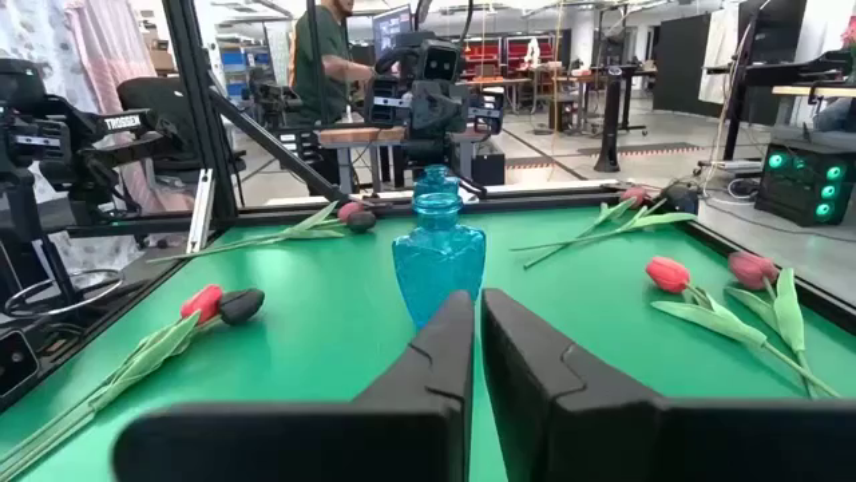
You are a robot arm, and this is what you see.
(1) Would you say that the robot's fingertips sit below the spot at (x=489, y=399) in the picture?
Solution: no
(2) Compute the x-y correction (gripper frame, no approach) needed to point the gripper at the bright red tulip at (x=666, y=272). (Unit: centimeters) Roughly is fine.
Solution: right: 24 centimeters and down: 14 centimeters
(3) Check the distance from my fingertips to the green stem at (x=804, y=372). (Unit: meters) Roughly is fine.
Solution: approximately 0.36 meters
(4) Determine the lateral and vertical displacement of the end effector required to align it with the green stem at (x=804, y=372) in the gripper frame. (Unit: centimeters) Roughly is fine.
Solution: right: 27 centimeters and down: 15 centimeters
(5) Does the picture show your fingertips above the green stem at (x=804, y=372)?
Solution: yes
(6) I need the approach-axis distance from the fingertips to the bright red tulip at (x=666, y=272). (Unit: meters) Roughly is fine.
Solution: approximately 0.32 meters
